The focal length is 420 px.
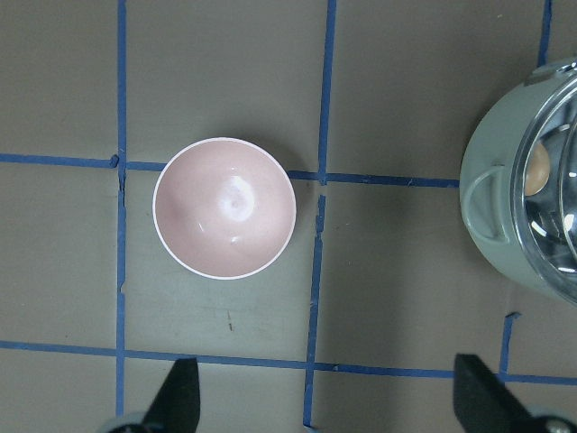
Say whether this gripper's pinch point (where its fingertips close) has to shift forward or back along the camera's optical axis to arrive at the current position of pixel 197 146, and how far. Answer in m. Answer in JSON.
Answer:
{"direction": "forward", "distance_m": 0.272}

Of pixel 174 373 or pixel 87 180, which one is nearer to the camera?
pixel 174 373

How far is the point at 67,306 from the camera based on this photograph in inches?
20.58

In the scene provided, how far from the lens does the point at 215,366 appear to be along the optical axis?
1.734 ft

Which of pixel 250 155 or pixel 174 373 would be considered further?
pixel 250 155

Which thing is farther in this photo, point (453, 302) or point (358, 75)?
point (453, 302)

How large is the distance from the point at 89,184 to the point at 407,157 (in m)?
0.381

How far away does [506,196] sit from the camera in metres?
0.370

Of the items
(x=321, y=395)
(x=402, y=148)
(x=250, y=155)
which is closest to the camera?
(x=250, y=155)

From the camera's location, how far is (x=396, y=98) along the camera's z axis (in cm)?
48.3

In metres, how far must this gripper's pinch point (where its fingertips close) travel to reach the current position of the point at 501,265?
0.338

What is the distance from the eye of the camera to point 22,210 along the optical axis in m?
0.509

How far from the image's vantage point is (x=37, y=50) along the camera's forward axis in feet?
1.590

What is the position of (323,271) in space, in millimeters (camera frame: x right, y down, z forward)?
(37, 68, 510)

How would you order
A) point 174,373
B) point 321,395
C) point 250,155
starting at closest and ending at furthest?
point 174,373
point 250,155
point 321,395

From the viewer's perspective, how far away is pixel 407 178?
494 mm

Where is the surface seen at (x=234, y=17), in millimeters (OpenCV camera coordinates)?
(-66, -226, 475)

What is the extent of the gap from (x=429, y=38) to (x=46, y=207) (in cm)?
49.6

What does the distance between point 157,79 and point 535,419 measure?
487 millimetres

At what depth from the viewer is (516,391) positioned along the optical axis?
0.524 metres

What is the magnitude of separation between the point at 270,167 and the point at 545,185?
29.2cm

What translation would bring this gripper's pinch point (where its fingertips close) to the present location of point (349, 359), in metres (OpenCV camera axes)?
(0.059, 0.122, 0.363)

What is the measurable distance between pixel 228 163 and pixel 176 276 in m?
0.156

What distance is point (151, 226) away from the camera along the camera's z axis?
20.00 inches

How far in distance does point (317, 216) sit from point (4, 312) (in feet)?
1.357

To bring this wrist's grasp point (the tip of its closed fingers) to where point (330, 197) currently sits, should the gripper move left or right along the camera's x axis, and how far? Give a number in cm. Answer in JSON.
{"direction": "right", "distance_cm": 3.3}

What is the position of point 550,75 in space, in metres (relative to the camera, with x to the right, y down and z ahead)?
(0.239, -0.130, 0.385)
